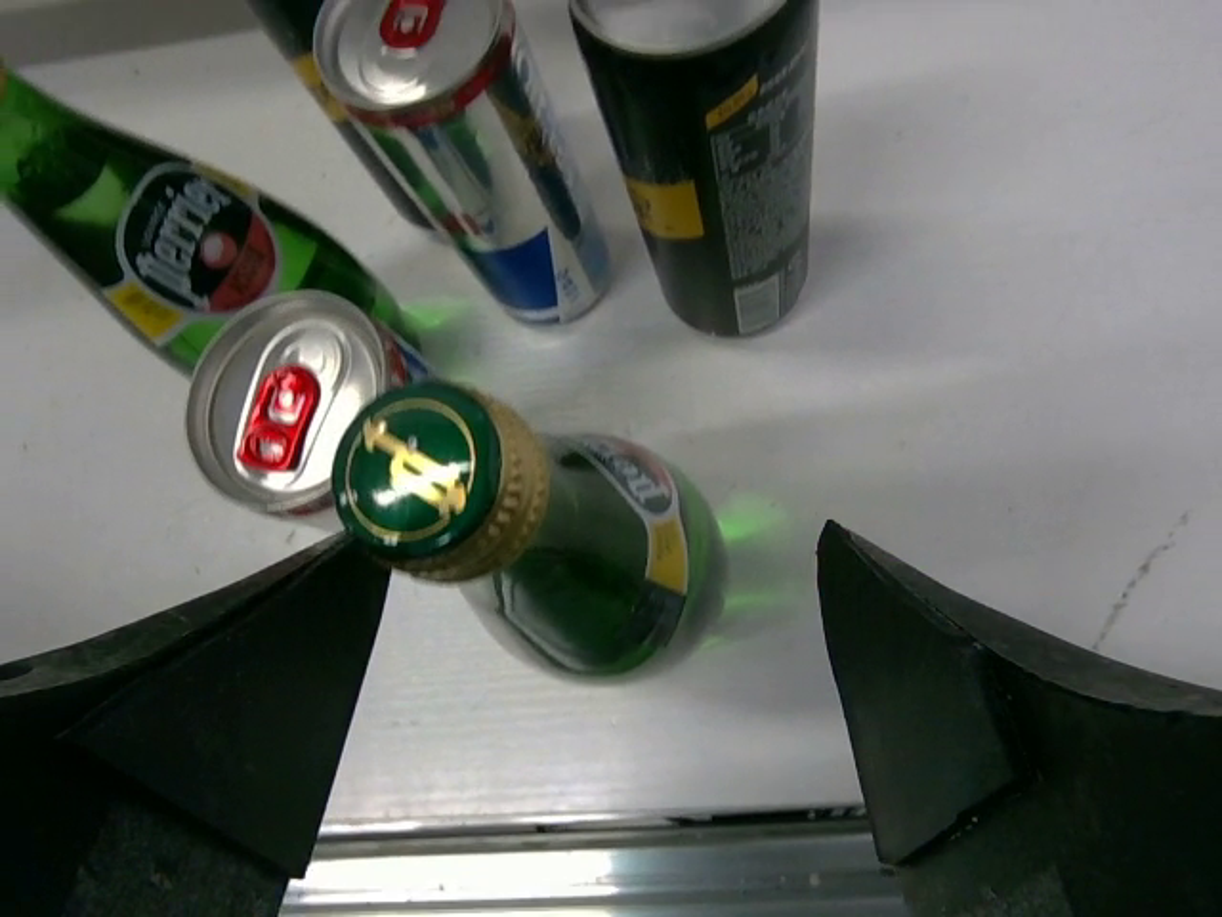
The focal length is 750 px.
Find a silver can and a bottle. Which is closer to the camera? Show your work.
Silver can: at (298, 362), depth ≈ 16.9 cm
Bottle: at (167, 237), depth ≈ 19.1 cm
Compare the depths: 16.9 < 19.1
Answer: silver can
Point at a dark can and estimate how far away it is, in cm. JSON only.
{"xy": [701, 85], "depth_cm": 16.2}
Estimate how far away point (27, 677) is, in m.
0.07
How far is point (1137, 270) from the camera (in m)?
0.27
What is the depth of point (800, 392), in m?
0.28
